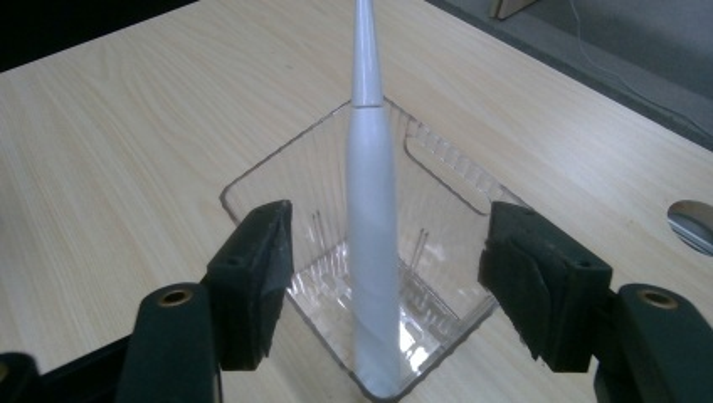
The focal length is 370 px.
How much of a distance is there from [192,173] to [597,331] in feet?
0.968

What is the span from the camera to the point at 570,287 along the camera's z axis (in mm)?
69

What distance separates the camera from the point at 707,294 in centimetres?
24.3

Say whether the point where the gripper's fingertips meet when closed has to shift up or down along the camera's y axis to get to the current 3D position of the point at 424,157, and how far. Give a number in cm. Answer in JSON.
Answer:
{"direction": "up", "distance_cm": 2.8}

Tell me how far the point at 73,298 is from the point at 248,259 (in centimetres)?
24.3

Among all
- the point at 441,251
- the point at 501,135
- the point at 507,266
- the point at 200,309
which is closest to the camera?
the point at 200,309

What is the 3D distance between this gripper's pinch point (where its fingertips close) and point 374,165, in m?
0.058

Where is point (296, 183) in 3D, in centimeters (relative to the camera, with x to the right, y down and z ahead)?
(-3.0, -0.9, 18.6)

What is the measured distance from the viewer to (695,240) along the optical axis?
0.921 ft

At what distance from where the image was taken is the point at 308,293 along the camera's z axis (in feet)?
0.791

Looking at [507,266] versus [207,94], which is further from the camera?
[207,94]

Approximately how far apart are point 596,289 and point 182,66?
0.414m

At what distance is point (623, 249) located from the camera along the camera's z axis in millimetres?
261

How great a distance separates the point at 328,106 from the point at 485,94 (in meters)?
0.152

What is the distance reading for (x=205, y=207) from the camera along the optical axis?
281mm

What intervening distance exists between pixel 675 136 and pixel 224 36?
46.0 cm

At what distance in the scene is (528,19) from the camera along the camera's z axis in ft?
5.371

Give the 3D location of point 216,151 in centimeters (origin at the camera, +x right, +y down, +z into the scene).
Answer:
(-11.9, -4.2, 31.2)

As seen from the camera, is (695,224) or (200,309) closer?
(200,309)

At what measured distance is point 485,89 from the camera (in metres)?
0.358

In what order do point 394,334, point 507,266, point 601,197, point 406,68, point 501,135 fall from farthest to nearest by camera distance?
point 406,68 → point 501,135 → point 601,197 → point 394,334 → point 507,266

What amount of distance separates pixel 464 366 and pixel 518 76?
0.959 feet

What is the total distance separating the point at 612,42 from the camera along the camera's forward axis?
5.057 ft

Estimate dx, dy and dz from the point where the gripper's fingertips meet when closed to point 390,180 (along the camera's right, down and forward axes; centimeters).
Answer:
(0.8, -1.6, 5.8)

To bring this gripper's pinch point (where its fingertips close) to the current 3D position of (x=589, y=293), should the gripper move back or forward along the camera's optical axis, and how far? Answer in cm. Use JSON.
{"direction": "back", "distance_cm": 4.4}

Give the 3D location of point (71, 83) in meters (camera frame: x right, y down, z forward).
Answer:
(-0.285, -0.118, 0.363)

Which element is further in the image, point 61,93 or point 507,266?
point 61,93
